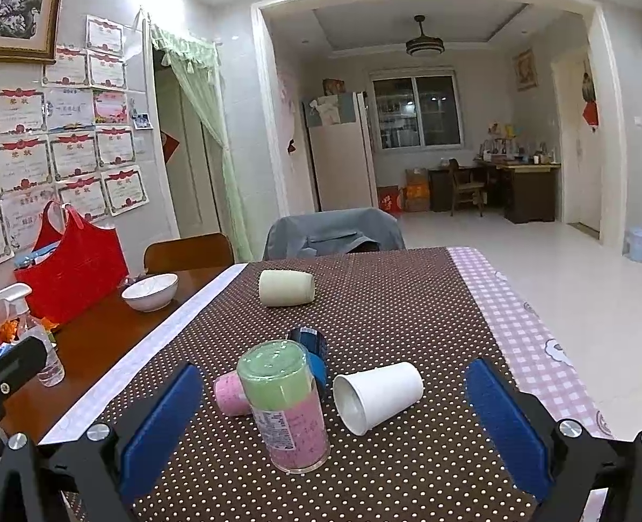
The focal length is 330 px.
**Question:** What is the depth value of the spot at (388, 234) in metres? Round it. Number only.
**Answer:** 1.1

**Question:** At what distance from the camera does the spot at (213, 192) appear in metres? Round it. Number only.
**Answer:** 2.5

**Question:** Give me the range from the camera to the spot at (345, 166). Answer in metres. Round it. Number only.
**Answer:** 3.9

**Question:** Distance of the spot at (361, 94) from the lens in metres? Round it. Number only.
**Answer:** 3.6

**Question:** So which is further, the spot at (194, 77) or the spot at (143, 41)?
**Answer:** spot at (194, 77)

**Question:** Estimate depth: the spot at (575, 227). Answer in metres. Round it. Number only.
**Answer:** 3.0

